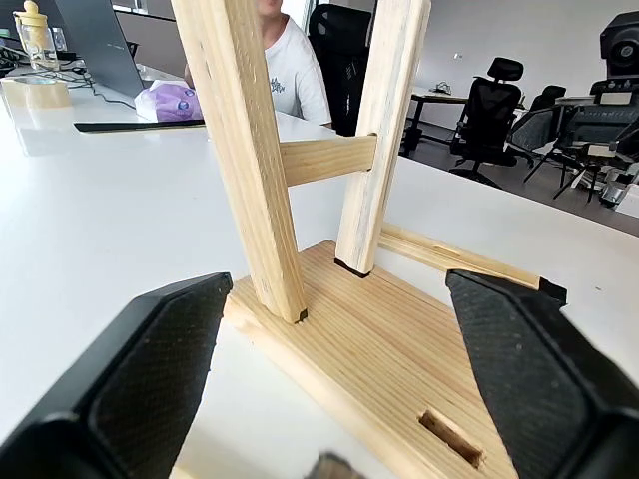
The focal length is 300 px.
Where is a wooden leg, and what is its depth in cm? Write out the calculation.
Pixel: (402, 19)
Endpoints: (357, 130), (401, 138)
Span in the image = √((401 − 357)² + (138 − 130)²) = 45 px
True span ≈ 3.5 cm
Depth = focal length × true span ÷ span in the image = 300 × 3.5 ÷ 45 = 23.3 cm
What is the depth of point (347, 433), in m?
0.184
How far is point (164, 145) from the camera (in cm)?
57.1
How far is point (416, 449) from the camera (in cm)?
16.2
